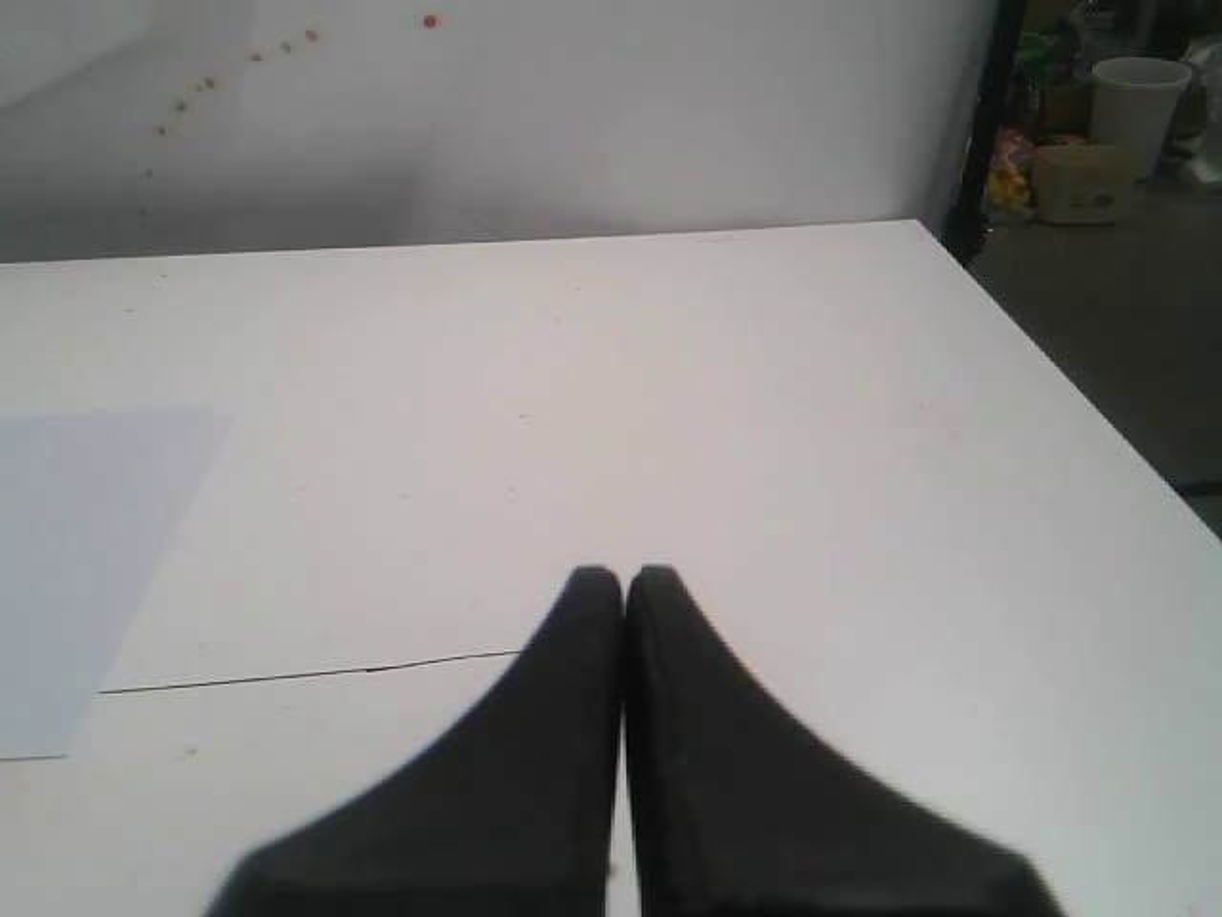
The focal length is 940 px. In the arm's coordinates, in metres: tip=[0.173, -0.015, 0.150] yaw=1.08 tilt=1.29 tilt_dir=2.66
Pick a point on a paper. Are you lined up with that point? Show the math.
Paper: pixel (100, 488)
Spot straight below the gripper: below the picture
Offset right in the picture: about -0.239 m
Offset up in the picture: about 0.260 m
Picture right, in the arm's axes = (cos(yaw), sin(yaw)) = (cos(1.08), sin(1.08)) = (0.471, 0.882)
Picture up, in the arm's axes = (-sin(yaw), cos(yaw)) = (-0.882, 0.471)
Move = offset right * picture right + offset up * picture up = -0.239 * (0.471, 0.882) + 0.260 * (-0.882, 0.471) = (-0.342, -0.088) m
New position = tip + move = (0.173, -0.015) + (-0.342, -0.088) = (-0.169, -0.103) m
Distance to move = sqrt((-0.342)^2 + (-0.088)^2) = 0.353 m
Lined up (within 0.02 m)? 0.353 >= 0.02, so no
